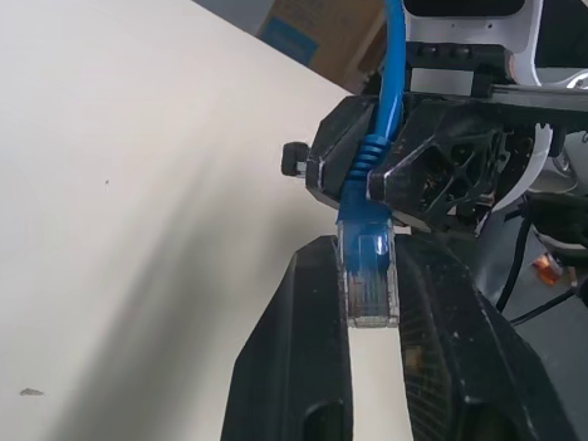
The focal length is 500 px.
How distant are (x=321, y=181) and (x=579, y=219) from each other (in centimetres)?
24.6

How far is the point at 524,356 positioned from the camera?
0.063m

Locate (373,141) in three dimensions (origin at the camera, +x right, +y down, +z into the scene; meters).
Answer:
(0.018, -0.018, 0.112)

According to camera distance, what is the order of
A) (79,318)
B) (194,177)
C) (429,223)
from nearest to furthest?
(429,223)
(79,318)
(194,177)

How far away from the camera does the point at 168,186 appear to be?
291 mm

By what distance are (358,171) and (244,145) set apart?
0.270 metres

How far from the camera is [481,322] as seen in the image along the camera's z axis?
0.219 ft

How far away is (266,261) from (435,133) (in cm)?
18.5

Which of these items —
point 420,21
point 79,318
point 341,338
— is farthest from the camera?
point 79,318

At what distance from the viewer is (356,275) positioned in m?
0.095

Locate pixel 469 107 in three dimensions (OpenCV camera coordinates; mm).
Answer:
(47, -30, 129)

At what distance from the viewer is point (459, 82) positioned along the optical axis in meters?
0.152

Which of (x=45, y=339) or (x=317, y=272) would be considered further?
(x=45, y=339)

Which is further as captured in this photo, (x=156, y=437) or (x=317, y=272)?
(x=156, y=437)

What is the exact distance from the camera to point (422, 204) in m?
0.116

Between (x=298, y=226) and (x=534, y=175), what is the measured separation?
172 millimetres

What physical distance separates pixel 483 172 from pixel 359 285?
0.218ft

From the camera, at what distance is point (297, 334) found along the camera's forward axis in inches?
2.67

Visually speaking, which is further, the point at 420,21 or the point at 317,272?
the point at 420,21

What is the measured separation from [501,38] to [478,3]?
0.048ft

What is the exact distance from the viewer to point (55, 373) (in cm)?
18.0

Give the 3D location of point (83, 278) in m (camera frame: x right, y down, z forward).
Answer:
(-0.089, 0.025, 0.216)

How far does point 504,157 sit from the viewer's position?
0.161m
